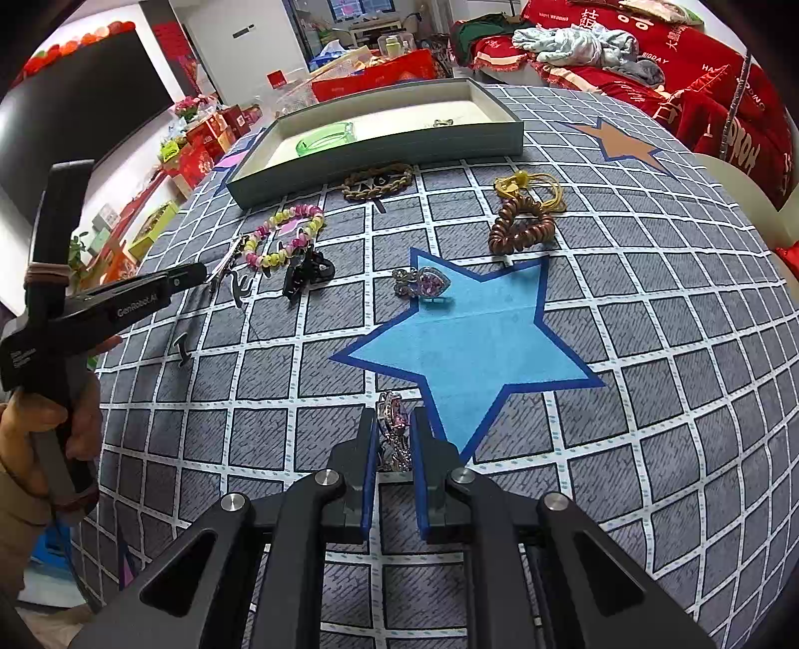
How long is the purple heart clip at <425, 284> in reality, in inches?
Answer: about 1.3 in
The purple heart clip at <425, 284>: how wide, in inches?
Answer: about 0.7 in
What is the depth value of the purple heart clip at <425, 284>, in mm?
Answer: about 165 mm
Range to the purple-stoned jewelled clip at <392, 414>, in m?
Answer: about 0.134 m
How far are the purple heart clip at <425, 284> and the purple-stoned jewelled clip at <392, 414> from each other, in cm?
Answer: about 7.3 cm
